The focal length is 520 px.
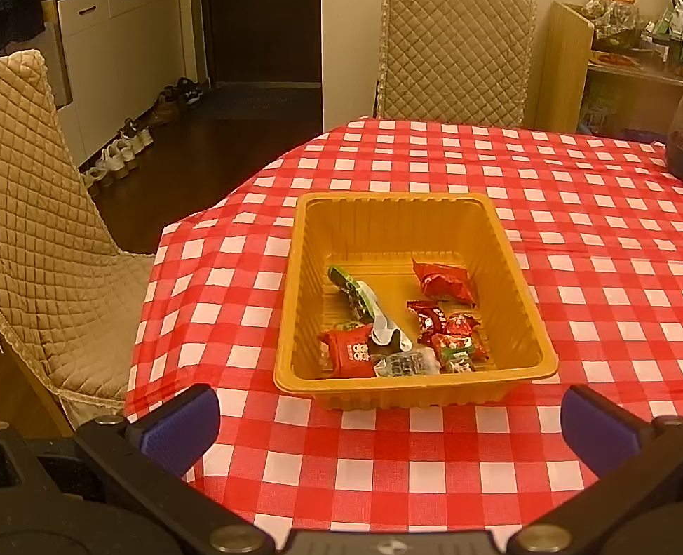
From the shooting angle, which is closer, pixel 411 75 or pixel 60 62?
pixel 411 75

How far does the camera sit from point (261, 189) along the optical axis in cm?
73.5

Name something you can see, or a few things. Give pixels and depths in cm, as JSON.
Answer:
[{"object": "yellow tray", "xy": [510, 269], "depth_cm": 47.8}, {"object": "checkered tablecloth", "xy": [649, 295], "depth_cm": 53.3}]

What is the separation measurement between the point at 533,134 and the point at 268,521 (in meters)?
0.799

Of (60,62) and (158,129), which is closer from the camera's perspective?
(60,62)

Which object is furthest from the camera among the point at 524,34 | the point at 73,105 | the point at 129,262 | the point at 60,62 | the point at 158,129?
the point at 158,129

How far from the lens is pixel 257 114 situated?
301.4 cm

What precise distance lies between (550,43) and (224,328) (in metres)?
1.443

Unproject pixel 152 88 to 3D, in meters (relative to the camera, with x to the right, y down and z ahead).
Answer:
(-1.158, -1.122, 2.863)

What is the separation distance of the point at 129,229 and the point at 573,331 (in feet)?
6.424

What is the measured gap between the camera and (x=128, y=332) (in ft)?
3.301

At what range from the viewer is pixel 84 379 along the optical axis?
899 millimetres

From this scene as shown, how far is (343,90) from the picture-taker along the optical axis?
171.8cm

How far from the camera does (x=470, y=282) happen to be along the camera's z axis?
55.9 cm

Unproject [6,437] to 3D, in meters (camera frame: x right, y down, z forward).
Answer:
(-0.063, 0.030, 0.080)

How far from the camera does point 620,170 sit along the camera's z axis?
30.72 inches

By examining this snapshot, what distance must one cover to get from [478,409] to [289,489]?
174 millimetres

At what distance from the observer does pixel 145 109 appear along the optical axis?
2.845m
